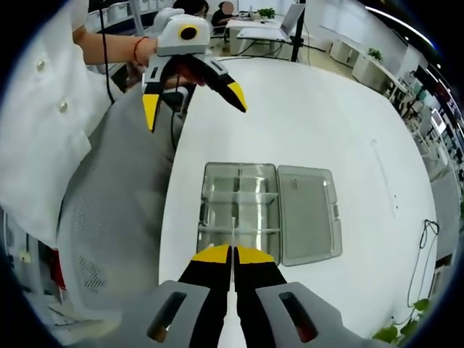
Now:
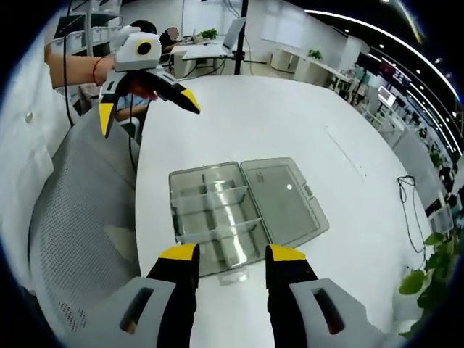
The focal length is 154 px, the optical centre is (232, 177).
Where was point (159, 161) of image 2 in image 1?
[199, 143]
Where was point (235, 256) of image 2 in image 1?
hidden
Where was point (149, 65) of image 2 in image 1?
[196, 50]
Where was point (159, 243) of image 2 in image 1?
[183, 225]
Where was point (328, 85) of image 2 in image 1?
[384, 90]
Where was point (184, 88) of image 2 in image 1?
[232, 81]
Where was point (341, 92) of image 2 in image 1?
[396, 100]
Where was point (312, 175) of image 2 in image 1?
[345, 193]
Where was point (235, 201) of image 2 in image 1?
[264, 202]
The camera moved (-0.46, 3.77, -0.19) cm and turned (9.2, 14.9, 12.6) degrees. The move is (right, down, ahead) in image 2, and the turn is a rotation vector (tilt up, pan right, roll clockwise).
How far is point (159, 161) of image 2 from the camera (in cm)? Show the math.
Same point in image 1: (199, 143)
Lens distortion: too large to triangulate
Depth by eye ≈ 30.0 cm
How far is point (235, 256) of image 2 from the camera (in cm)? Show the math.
Same point in image 1: hidden, so can't triangulate
Depth by eye ≈ 20.8 cm
